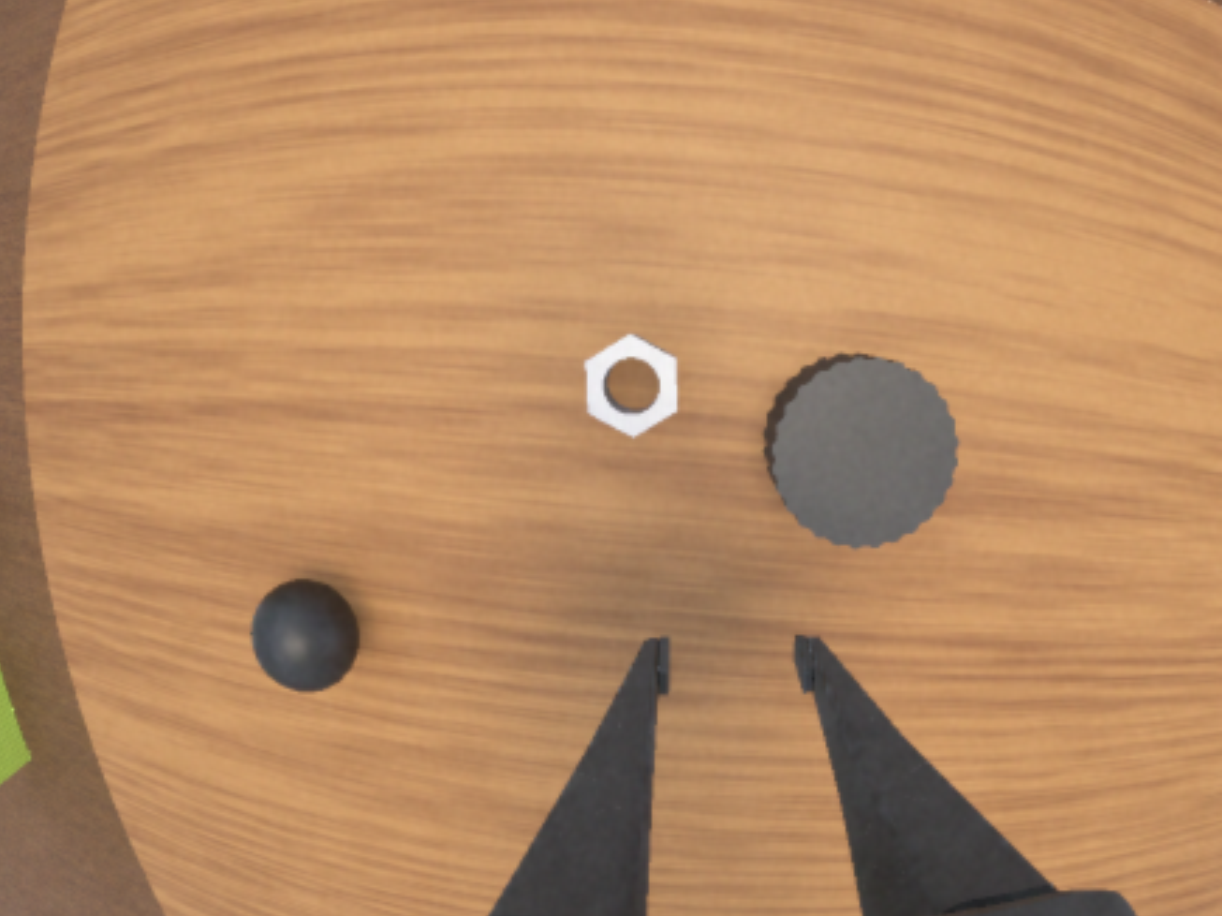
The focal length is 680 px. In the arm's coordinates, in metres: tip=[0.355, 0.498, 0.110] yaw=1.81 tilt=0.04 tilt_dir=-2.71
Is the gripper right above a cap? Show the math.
Cap: pixel (861, 448)
Going straight down, the gripper lands at: (719, 544)
Gap right in the image ≈ 0.038 m
Gap up in the image ≈ 0.036 m
Image right, in the arm's axes = (cos(yaw), sin(yaw)) = (cos(1.81), sin(1.81)) = (-0.237, 0.972)
Image up, in the arm's axes = (-sin(yaw), cos(yaw)) = (-0.972, -0.237)
Move = gap right × image right + gap up × image up = 0.038 × (-0.237, 0.972) + 0.036 × (-0.972, -0.237) = (-0.044, 0.028) m
Target = tip + move = (0.355, 0.498) + (-0.044, 0.028) = (0.311, 0.526) m
Distance to move = √((-0.044)² + 0.028²) = 0.052 m
Lined up (within 0.02 m)? 0.052 ≥ 0.02, so no
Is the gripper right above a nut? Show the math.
Nut: pixel (616, 414)
Going straight down, the gripper lands at: (719, 544)
Gap right in the image ≈ -0.032 m
Gap up in the image ≈ 0.044 m
Image right, in the arm's axes = (cos(yaw), sin(yaw)) = (cos(1.81), sin(1.81)) = (-0.237, 0.972)
Image up, in the arm's axes = (-sin(yaw), cos(yaw)) = (-0.972, -0.237)
Move = gap right × image right + gap up × image up = -0.032 × (-0.237, 0.972) + 0.044 × (-0.972, -0.237) = (-0.035, -0.042) m
Target = tip + move = (0.355, 0.498) + (-0.035, -0.042) = (0.320, 0.456) m
Distance to move = √((-0.035)² + (-0.042)²) = 0.055 m
Lined up (within 0.02 m)? 0.055 ≥ 0.02, so no
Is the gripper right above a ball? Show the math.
Ball: pixel (304, 636)
Going straight down, the gripper lands at: (719, 544)
Gap right in the image ≈ -0.132 m
Gap up in the image ≈ -0.022 m
Image right, in the arm's axes = (cos(yaw), sin(yaw)) = (cos(1.81), sin(1.81)) = (-0.237, 0.972)
Image up, in the arm's axes = (-sin(yaw), cos(yaw)) = (-0.972, -0.237)
Move = gap right × image right + gap up × image up = -0.132 × (-0.237, 0.972) + (-0.022) × (-0.972, -0.237) = (0.053, -0.123) m
Target = tip + move = (0.355, 0.498) + (0.053, -0.123) = (0.408, 0.375) m
Distance to move = √(0.053² + (-0.123)²) = 0.134 m
Lined up (within 0.02 m)? 0.134 ≥ 0.02, so no
